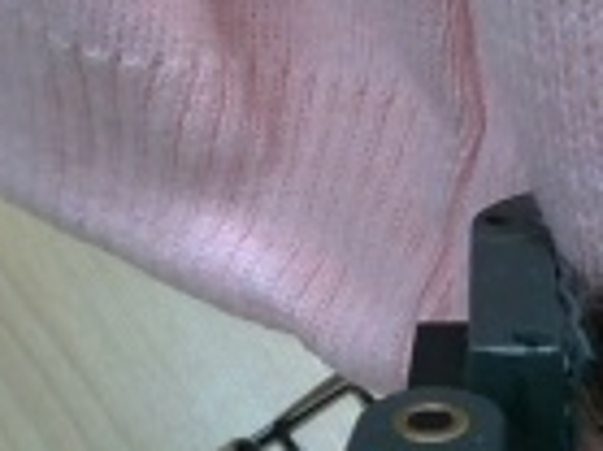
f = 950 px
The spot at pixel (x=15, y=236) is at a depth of 40 centimetres.
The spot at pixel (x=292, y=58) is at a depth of 14 centimetres.
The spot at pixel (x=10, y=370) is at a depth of 36 centimetres.
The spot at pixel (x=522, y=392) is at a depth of 8 centimetres.
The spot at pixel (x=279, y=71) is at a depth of 14 centimetres.
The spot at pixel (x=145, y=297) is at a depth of 38 centimetres.
